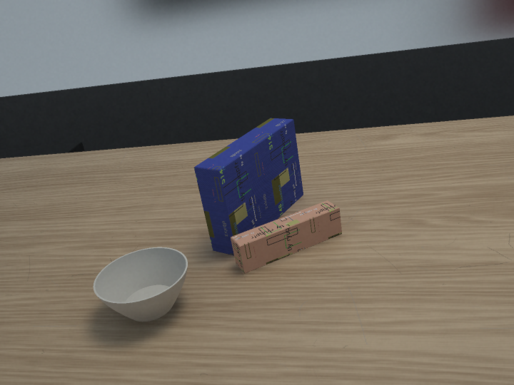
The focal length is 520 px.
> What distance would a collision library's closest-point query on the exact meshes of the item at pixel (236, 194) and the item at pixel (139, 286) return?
Approx. 6 cm.
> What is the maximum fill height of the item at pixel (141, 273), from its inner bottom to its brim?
Approx. 3 cm.
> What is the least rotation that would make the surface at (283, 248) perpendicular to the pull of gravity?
Approx. 90 deg.
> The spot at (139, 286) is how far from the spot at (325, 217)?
Approx. 20 cm.
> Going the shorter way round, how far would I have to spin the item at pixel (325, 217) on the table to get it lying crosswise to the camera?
Approx. 26 deg.
